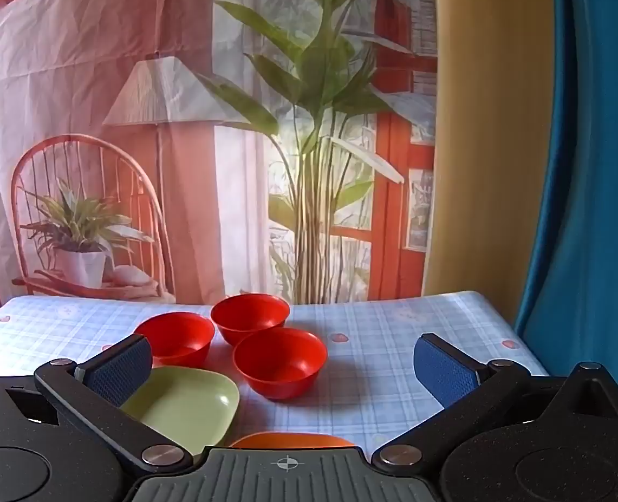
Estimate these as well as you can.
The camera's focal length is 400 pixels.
Could you tell me how far apart the spot at pixel (290, 298) and the green plate seen at (187, 402) really are? Reply in plain English.
Answer: Measured point to point, the spot at pixel (290, 298) and the green plate seen at (187, 402) are 14.8 inches apart.
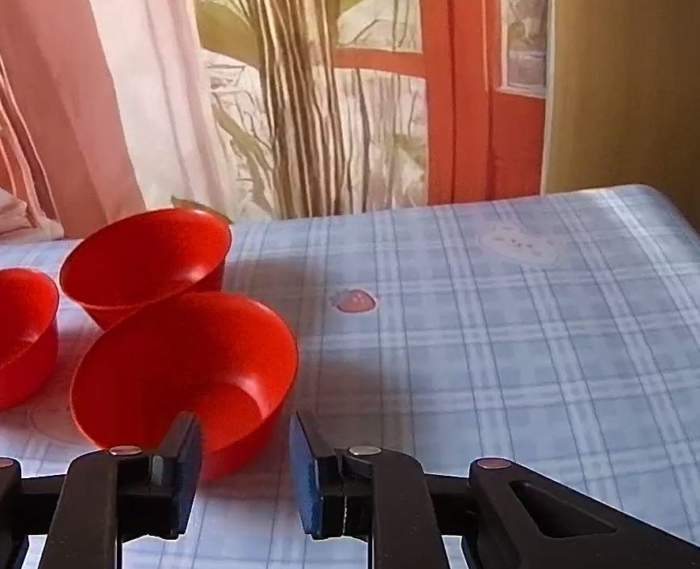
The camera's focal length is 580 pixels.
Could you tell me how far apart the spot at pixel (389, 259) and the spot at pixel (49, 341) really are? Reply in plain English.
Answer: Measured point to point, the spot at pixel (389, 259) and the spot at pixel (49, 341) are 9.6 inches apart.
